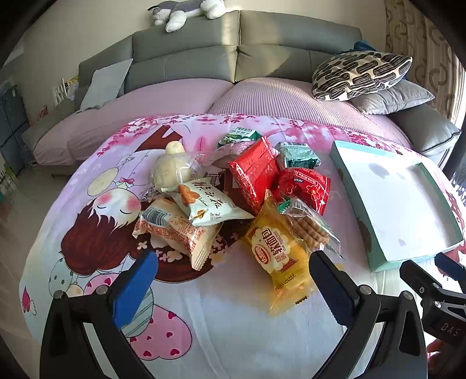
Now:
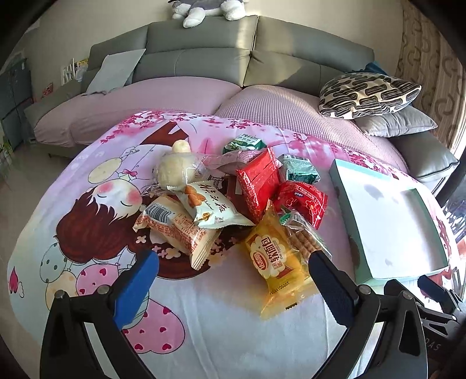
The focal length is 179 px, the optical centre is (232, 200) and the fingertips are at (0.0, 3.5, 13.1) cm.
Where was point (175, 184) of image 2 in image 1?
[170, 186]
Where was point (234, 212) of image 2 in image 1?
[232, 207]
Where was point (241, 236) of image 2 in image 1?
[242, 231]
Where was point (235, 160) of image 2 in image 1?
[228, 153]
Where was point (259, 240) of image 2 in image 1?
[259, 233]
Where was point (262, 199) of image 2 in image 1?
[260, 190]
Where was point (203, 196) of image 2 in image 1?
[197, 193]
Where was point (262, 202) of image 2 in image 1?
[260, 193]
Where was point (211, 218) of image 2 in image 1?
[207, 214]
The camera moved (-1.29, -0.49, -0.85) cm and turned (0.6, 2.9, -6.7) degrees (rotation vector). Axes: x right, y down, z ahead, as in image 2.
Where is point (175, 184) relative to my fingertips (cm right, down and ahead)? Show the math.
Match in image 1: (170, 186)
Lens distortion: small
Without the rotation = (170, 186) rotated by (-0.6, -2.9, 6.7) degrees = (162, 180)
Disparity in x = 162 - 175 = -13 px
Pixels from centre = 162 - 232 = -70 px
Depth = (focal length * move right - pixels from centre * move ahead) / disparity = (179 * (-1.29) - (-70) * (-0.85)) / (-13) = (-230.91 - 59.5) / (-13) = -290.41 / (-13) = 22.3 cm
Right of the camera ≈ -7.3 cm
Down from the camera ≈ -2.1 cm
From the fingertips = (right, down, depth) - fingertips = (-7.3, -2.1, 22.3) - (0.0, 3.5, 13.1) = (-7.3, -5.6, 9.2) cm
Would the fingertips close on that exact spot? no
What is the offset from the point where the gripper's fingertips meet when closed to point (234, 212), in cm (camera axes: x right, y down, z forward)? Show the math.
Match in image 1: (232, 207)
Lens distortion: small
Without the rotation = (232, 207) rotated by (-0.6, -2.9, 6.7) degrees = (222, 208)
Disparity in x = 222 - 234 = -12 px
Pixels from centre = 222 - 232 = -10 px
Depth = (focal length * move right - pixels from centre * move ahead) / disparity = (179 * (-1.29) - (-10) * (-0.85)) / (-12) = (-230.91 - 8.5) / (-12) = -239.41 / (-12) = 20.0 cm
Right of the camera = (x - centre x) * depth / focal length = (234 - 232) * 20.0 / 179 = 0.2 cm
Down from the camera = (y - centre y) * depth / focal length = (212 - 200) * 20.0 / 179 = 1.3 cm
From the fingertips = (right, down, depth) - fingertips = (0.2, 1.3, 20.0) - (0.0, 3.5, 13.1) = (0.2, -2.2, 6.9) cm
Would the fingertips close on that exact spot? no
